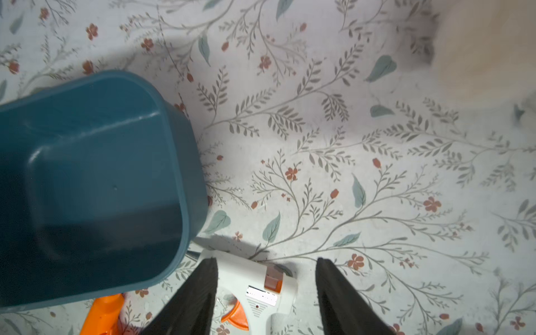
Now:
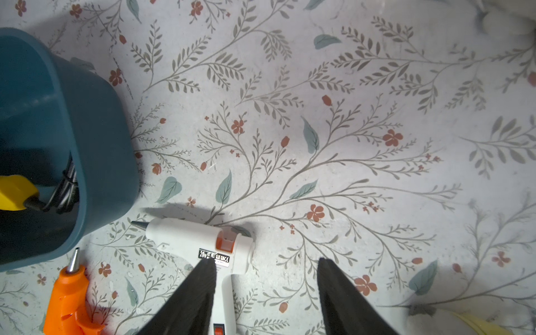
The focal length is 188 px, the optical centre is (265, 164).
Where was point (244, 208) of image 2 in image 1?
[289, 248]
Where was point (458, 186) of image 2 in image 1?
[486, 254]
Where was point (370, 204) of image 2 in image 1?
[406, 260]
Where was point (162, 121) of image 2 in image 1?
[219, 157]
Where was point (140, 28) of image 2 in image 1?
[209, 71]
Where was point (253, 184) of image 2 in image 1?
[299, 228]
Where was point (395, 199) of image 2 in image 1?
[429, 258]
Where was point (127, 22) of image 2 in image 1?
[197, 63]
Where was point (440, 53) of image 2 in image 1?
[480, 138]
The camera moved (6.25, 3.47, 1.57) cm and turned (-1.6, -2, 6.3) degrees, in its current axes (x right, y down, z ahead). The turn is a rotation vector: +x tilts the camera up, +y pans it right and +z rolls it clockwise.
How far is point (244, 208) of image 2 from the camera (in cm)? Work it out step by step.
Same point in image 1: (289, 248)
Lens distortion: small
With the camera's turn undone = (289, 248) rotated by (1.6, 2, -6.3) degrees = (304, 239)
Parallax in x = 304 − 244 = 60 px
Pixels from centre = 304 − 265 = 39 px
Depth = (focal length × move right − pixels from centre × move ahead) ÷ parallax = (188 × 6.25 − 39 × 1.57) ÷ 60 = (1175 − 61.23) ÷ 60 = 1113.77 ÷ 60 = 18.6 cm
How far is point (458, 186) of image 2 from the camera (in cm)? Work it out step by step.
Same point in image 1: (486, 254)
Lens distortion: small
With the camera's turn undone = (486, 254) rotated by (1.6, 2, -6.3) degrees = (508, 226)
Parallax in x = 508 − 458 = 50 px
Pixels from centre = 508 − 265 = 243 px
Depth = (focal length × move right − pixels from centre × move ahead) ÷ parallax = (188 × 6.25 − 243 × 1.57) ÷ 50 = (1175 − 381.51) ÷ 50 = 793.49 ÷ 50 = 15.9 cm
